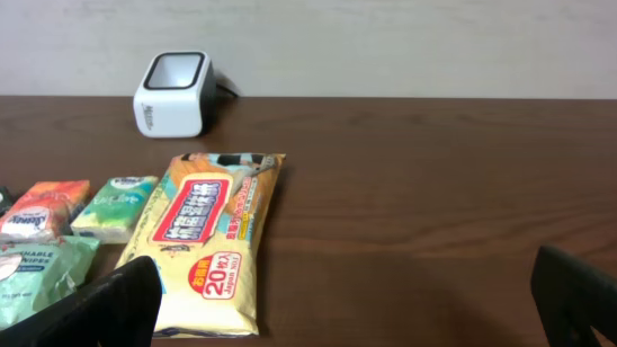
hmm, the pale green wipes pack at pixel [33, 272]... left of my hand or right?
Left.
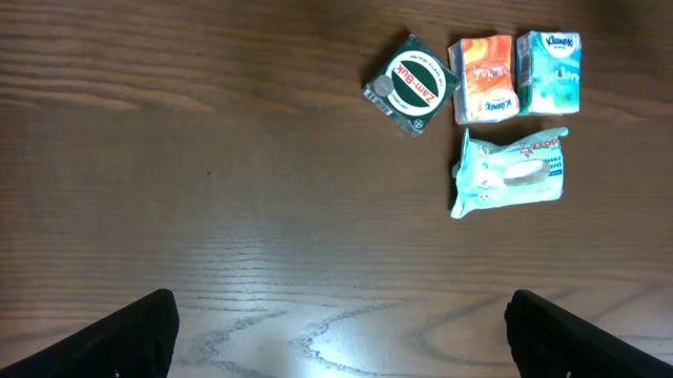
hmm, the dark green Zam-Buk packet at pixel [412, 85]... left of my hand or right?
Right.
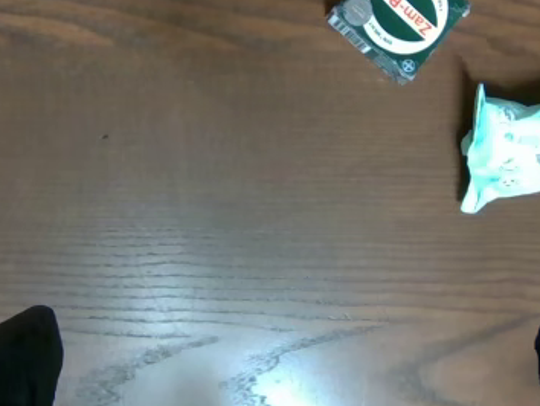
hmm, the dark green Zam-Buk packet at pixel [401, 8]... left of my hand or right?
Right.
